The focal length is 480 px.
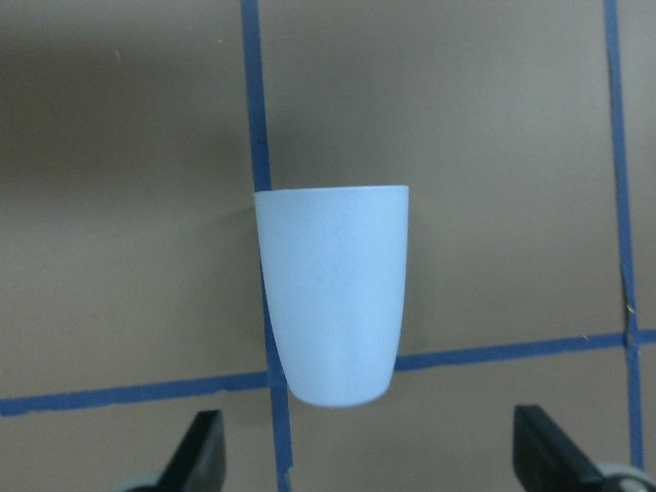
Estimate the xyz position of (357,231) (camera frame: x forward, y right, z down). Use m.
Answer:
(0.209, 0.012, -0.007)

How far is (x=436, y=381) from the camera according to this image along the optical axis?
0.972ft

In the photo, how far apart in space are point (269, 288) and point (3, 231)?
0.147m

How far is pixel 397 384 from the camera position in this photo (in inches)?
11.49

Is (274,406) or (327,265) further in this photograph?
(274,406)

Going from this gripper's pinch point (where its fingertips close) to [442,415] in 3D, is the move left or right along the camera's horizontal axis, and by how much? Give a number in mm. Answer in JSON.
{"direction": "right", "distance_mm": 58}

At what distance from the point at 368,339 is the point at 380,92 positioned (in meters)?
0.154

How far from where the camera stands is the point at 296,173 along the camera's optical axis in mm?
281

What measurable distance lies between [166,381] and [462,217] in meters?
0.202

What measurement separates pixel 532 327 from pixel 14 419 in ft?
1.010

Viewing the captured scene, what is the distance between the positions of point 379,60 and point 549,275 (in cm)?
17.5

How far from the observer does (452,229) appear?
0.978 feet

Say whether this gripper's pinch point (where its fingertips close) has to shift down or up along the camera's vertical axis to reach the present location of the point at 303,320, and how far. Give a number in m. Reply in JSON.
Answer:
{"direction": "up", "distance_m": 0.024}

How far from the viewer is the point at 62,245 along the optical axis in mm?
258

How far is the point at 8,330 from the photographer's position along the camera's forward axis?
0.253m

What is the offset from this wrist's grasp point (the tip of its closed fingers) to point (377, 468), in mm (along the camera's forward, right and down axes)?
(129, 17, 77)

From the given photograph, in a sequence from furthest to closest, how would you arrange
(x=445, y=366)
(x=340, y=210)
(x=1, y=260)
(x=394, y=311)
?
(x=445, y=366) > (x=1, y=260) > (x=394, y=311) > (x=340, y=210)

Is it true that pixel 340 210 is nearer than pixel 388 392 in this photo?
Yes

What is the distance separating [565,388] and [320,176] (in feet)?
0.695

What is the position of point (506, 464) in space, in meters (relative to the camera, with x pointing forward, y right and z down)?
(0.305, 0.114, 0.140)

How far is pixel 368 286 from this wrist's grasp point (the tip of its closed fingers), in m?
0.069

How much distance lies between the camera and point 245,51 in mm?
276

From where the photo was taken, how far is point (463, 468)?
0.300m

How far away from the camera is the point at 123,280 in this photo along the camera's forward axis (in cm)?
26.4

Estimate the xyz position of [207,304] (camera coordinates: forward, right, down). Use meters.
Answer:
(0.272, -0.070, 0.033)

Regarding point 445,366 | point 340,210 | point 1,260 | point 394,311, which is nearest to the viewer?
point 340,210

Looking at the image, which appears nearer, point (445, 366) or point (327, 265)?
point (327, 265)
